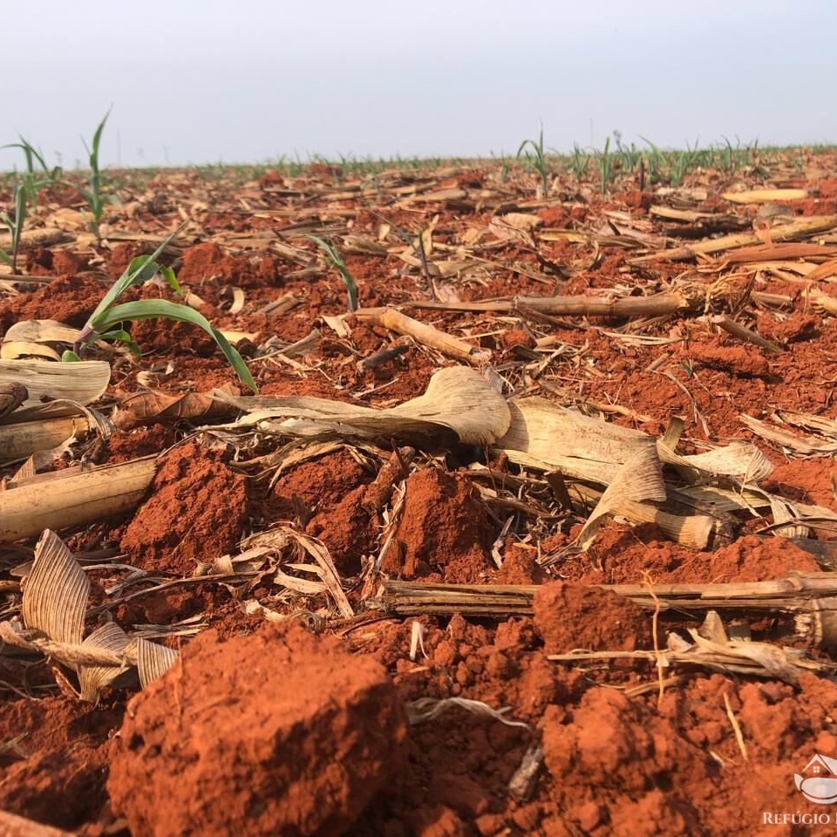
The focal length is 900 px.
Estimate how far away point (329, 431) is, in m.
0.54
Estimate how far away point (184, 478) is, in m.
0.51
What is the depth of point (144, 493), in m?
0.51
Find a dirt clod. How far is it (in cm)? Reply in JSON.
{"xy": [187, 513], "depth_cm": 49.6}
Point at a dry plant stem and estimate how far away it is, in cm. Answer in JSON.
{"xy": [575, 305], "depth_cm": 83.8}
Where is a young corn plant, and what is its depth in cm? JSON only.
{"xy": [148, 310], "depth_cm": 58.3}
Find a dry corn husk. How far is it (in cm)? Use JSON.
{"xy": [419, 415], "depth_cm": 54.5}
